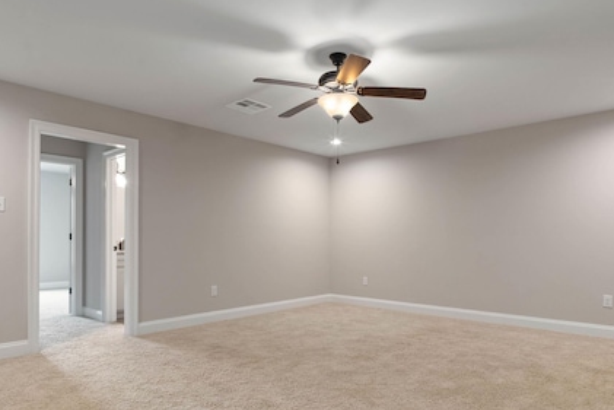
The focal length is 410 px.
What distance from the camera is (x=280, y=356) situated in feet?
11.7

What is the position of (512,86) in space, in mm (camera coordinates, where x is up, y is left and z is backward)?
(1050, -1855, -3741)

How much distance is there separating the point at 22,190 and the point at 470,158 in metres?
5.00

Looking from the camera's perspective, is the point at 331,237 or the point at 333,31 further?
the point at 331,237

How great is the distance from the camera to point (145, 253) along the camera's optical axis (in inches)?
183

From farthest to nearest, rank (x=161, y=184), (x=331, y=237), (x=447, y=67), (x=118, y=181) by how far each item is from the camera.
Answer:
(x=331, y=237)
(x=118, y=181)
(x=161, y=184)
(x=447, y=67)

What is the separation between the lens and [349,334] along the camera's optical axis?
4.38m

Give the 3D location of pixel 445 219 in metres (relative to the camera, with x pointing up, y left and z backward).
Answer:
(-0.21, -1.90, -5.57)

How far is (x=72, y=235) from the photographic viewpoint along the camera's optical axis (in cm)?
584

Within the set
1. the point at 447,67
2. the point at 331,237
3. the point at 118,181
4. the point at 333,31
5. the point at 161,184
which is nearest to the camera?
the point at 333,31

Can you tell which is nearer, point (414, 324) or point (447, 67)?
point (447, 67)

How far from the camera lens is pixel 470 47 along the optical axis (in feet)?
9.83

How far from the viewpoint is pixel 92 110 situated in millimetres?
4359

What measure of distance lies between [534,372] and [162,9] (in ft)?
12.0

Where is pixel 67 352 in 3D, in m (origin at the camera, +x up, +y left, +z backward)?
(-1.37, 2.21, -3.81)

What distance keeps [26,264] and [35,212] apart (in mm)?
485

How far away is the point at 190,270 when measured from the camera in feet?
16.5

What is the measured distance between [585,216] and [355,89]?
3.18 metres

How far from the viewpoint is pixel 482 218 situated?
5.25 m

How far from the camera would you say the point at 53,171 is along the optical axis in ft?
29.2

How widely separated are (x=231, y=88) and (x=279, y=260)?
2.89 metres

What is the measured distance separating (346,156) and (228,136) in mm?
2071
